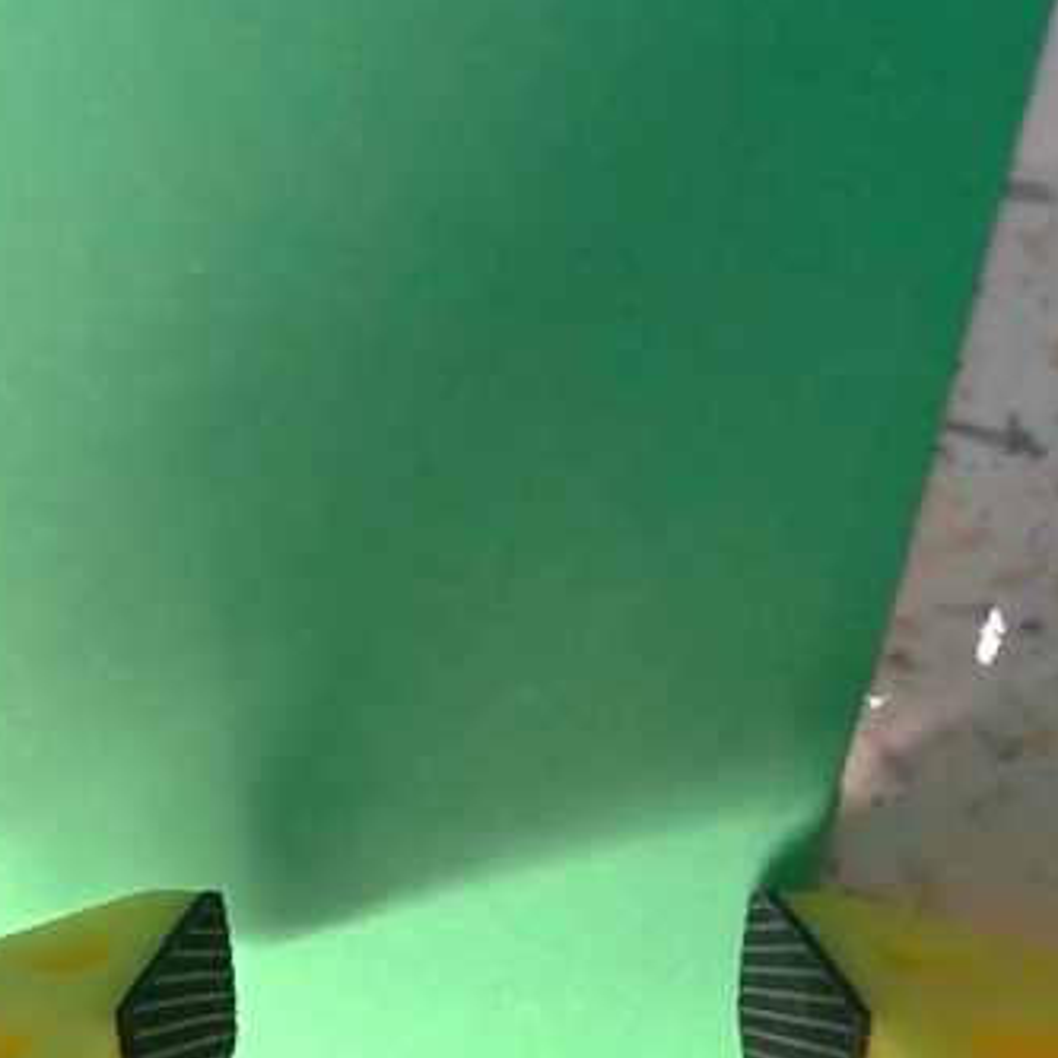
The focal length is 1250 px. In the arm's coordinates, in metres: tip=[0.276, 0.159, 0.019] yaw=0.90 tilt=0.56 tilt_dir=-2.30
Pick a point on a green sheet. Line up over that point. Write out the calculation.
Green sheet: at (214, 284)
Where the gripper would land: (512, 920)
Gap right in the picture ≈ -0.018 m
Gap up in the picture ≈ 0.050 m
Picture right, in the arm's axes = (cos(yaw), sin(yaw)) = (cos(0.90), sin(0.90)) = (0.622, 0.783)
Picture up, in the arm's axes = (-sin(yaw), cos(yaw)) = (-0.783, 0.622)
Move = gap right × picture right + gap up × picture up = -0.018 × (0.622, 0.783) + 0.050 × (-0.783, 0.622) = (-0.050, 0.017) m
New position = tip + move = (0.276, 0.159) + (-0.050, 0.017) = (0.226, 0.176) m
Length of the move = √((-0.050)² + 0.017²) = 0.053 m
Lined up to begin with (within 0.02 m)? 0.053 ≥ 0.02, so no
